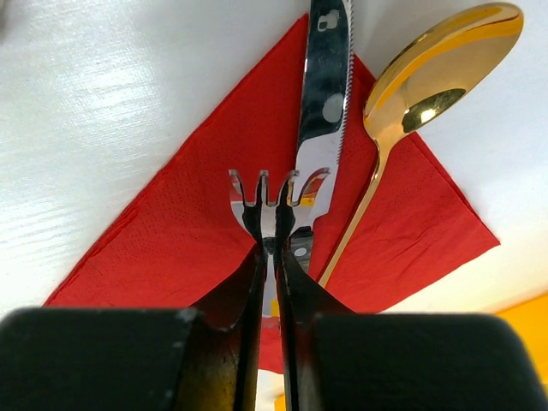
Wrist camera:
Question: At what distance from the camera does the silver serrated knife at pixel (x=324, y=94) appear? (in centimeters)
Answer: 10.4 cm from the camera.

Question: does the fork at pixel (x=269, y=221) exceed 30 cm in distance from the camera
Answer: No.

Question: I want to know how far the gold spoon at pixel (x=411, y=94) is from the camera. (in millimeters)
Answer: 99 mm or so.

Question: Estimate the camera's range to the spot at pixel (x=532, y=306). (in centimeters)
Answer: About 30.1 cm.

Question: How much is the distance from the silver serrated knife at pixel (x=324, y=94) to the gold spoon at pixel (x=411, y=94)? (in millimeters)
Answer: 26 mm or so.

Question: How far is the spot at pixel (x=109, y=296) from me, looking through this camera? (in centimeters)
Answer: Its depth is about 16.9 cm.

